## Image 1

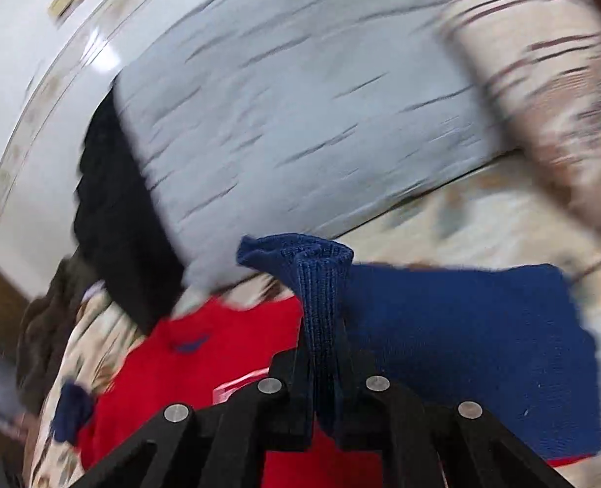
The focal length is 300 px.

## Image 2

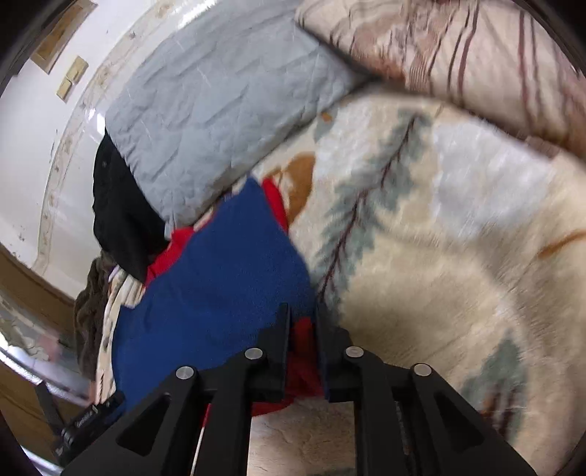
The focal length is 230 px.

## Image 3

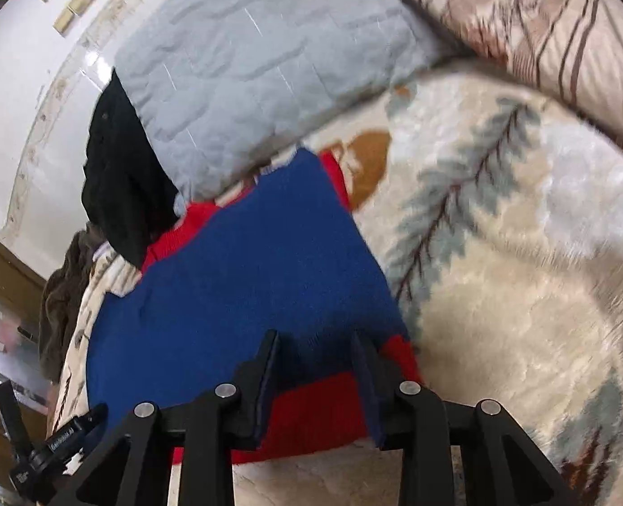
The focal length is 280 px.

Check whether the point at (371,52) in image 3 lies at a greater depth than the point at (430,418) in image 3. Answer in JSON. {"estimate": true}
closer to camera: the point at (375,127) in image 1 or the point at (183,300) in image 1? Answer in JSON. {"estimate": "point at (375,127) in image 1"}
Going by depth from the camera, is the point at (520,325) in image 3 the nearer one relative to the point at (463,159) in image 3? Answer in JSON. {"estimate": true}
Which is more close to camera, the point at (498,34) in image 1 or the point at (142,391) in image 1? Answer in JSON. {"estimate": "point at (498,34) in image 1"}
